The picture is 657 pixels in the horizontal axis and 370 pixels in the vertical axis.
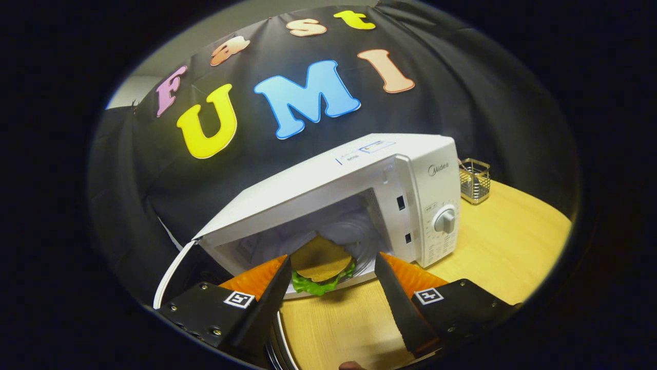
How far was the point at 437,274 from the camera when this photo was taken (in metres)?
0.224

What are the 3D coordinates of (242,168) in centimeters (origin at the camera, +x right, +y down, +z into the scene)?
(-35.7, -10.5, 58.9)

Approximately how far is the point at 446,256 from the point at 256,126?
28.61 inches

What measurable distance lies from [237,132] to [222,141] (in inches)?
3.14

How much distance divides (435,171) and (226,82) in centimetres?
82.3

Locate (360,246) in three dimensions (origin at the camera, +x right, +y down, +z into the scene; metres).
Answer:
(0.053, 0.121, 0.304)

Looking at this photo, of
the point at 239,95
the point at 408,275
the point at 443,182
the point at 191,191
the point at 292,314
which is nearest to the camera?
the point at 408,275

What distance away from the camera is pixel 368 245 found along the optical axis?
0.981ft

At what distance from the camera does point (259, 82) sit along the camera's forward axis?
0.482 m

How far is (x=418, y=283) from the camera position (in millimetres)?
86

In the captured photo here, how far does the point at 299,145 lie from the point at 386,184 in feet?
1.575

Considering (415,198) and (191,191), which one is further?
(191,191)

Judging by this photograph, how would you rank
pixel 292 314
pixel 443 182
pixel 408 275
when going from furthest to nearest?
pixel 292 314, pixel 443 182, pixel 408 275

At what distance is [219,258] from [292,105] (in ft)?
1.936

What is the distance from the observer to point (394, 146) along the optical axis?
207 millimetres

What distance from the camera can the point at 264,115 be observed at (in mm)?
535

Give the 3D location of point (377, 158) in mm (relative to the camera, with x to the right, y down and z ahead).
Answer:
(51, -43, 183)

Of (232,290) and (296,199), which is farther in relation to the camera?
(296,199)

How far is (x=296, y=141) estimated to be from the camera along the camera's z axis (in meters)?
0.584

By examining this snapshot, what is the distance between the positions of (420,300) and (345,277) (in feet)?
0.751

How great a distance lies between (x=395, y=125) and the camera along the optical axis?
23.04 inches

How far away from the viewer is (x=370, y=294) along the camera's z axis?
245mm
